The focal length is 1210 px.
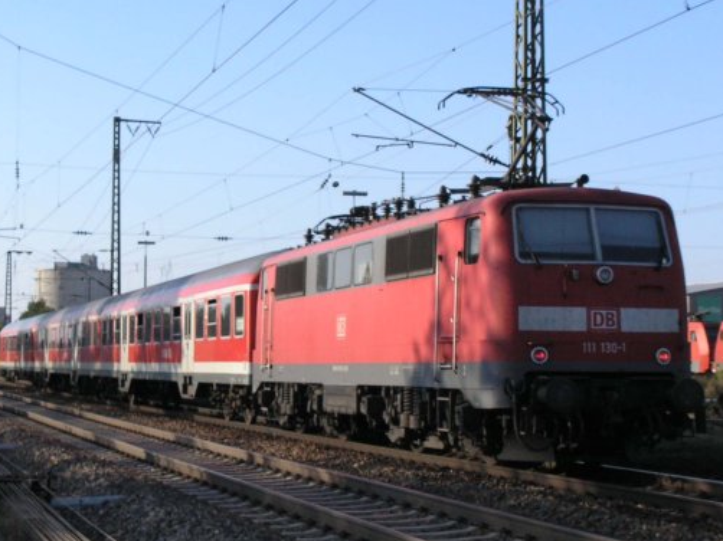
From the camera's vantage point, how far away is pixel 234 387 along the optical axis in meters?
25.3

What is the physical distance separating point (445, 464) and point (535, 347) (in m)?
3.13

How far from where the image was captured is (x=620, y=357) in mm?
13924

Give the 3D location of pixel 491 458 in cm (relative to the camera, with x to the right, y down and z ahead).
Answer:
(172, 249, 1597)

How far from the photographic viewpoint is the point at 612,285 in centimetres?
1400

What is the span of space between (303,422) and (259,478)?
6744 mm

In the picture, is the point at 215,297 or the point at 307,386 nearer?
the point at 307,386

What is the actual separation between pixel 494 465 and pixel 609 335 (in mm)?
2515

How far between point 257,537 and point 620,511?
3.59 metres

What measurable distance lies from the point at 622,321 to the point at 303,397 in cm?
824

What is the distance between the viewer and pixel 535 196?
1400 cm

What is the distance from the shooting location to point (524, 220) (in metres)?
13.9

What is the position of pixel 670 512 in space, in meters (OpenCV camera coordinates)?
(2.97, 2.34, 11.69)

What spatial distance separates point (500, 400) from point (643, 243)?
8.60 feet

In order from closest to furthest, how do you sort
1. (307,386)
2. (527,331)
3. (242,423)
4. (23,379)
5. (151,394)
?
1. (527,331)
2. (307,386)
3. (242,423)
4. (151,394)
5. (23,379)

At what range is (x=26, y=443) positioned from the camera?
21806 mm

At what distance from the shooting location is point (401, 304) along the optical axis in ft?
52.8

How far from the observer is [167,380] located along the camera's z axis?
30285mm

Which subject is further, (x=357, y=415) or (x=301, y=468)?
(x=357, y=415)

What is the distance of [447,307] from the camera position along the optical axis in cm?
1475

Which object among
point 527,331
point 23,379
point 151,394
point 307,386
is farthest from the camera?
point 23,379

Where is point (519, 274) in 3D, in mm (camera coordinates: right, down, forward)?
(1752, 48, 13587)

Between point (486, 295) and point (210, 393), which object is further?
point (210, 393)
